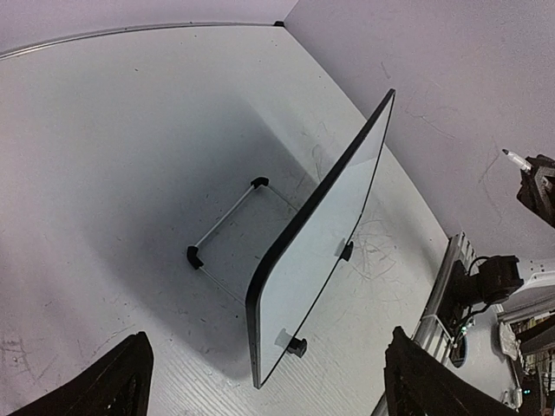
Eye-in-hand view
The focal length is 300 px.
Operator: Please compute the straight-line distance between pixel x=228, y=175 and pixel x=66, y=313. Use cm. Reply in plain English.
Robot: Straight line: 25.5 centimetres.
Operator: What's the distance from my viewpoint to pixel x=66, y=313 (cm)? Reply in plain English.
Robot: Looks like 21.4 centimetres.
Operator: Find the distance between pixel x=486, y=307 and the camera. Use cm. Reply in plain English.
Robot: The depth is 46.8 centimetres.
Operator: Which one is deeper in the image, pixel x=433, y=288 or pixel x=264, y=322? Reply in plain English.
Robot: Pixel x=433, y=288 sits farther back.
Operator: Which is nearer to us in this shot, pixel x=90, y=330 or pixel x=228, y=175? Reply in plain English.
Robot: pixel x=90, y=330
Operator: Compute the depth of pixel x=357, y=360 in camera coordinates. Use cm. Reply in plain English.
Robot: Depth: 35.4 centimetres.
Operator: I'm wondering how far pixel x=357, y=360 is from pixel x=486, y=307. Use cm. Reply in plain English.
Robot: Around 34.2 centimetres.
